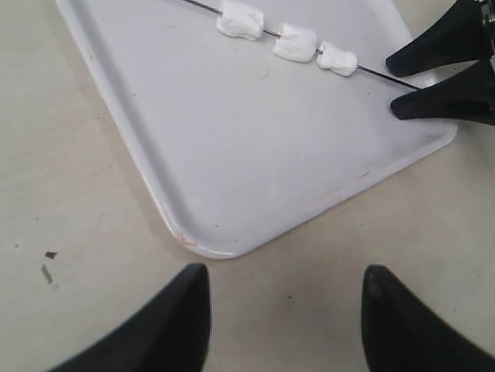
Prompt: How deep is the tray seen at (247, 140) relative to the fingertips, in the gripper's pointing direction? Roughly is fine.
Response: 15cm.

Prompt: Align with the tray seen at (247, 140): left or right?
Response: Left.

